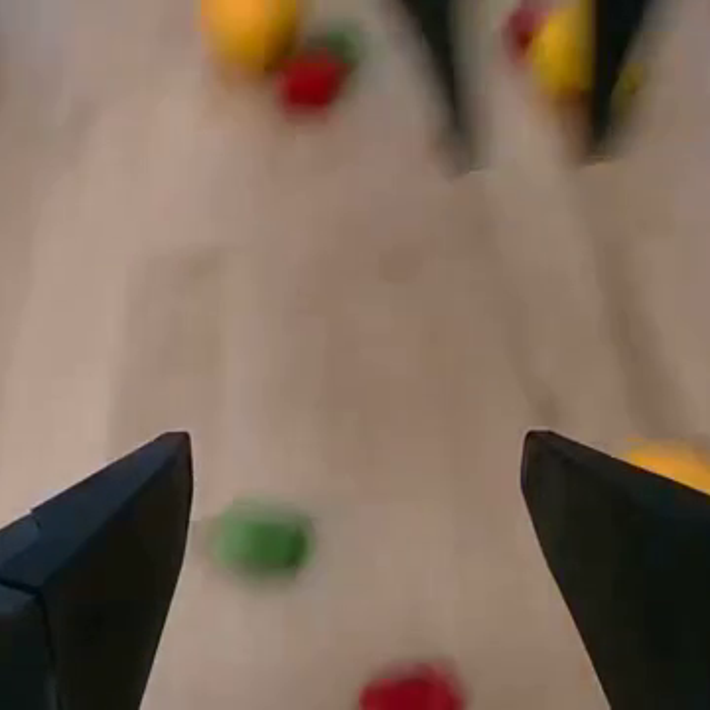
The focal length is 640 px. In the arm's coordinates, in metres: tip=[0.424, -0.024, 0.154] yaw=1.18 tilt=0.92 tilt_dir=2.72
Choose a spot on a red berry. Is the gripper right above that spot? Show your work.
Red berry: pixel (316, 71)
Spot straight below the gripper: (312, 633)
Error right in the picture ≈ 0.004 m
Error up in the picture ≈ 0.290 m
Picture right, in the arm's axes = (cos(yaw), sin(yaw)) = (cos(1.18), sin(1.18)) = (0.381, 0.925)
Picture up, in the arm's axes = (-sin(yaw), cos(yaw)) = (-0.925, 0.381)
Move = error right × picture right + error up × picture up = 0.004 × (0.381, 0.925) + 0.290 × (-0.925, 0.381) = (-0.267, 0.114) m
Goal = tip + move = (0.424, -0.024) + (-0.267, 0.114) = (0.157, 0.090) m
Distance to move = √((-0.267)² + 0.114²) = 0.290 m
Lined up (within 0.02 m)? 0.290 ≥ 0.02, so no
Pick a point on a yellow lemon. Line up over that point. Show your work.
Yellow lemon: pixel (675, 462)
Spot straight below the gripper: (312, 633)
Error right in the picture ≈ 0.129 m
Error up in the picture ≈ 0.050 m
Picture right, in the arm's axes = (cos(yaw), sin(yaw)) = (cos(1.18), sin(1.18)) = (0.381, 0.925)
Picture up, in the arm's axes = (-sin(yaw), cos(yaw)) = (-0.925, 0.381)
Move = error right × picture right + error up × picture up = 0.129 × (0.381, 0.925) + 0.050 × (-0.925, 0.381) = (0.003, 0.138) m
Goal = tip + move = (0.424, -0.024) + (0.003, 0.138) = (0.427, 0.114) m
Distance to move = √(0.003² + 0.138²) = 0.138 m
Lined up before the move (within 0.02 m)? 0.138 ≥ 0.02, so no
